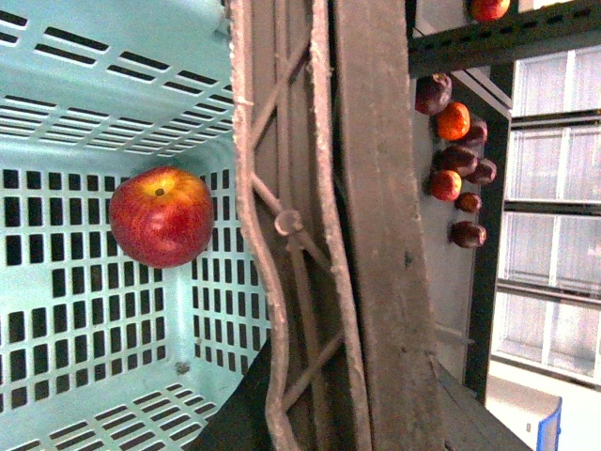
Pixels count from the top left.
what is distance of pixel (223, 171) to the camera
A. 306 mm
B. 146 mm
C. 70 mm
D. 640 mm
A
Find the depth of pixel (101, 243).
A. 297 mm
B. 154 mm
A
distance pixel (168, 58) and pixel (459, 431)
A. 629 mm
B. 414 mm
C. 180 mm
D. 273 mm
C
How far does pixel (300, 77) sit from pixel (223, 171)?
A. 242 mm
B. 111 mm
A
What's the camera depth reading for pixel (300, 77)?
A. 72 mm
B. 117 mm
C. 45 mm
A
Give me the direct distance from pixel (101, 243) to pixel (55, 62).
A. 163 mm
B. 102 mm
A
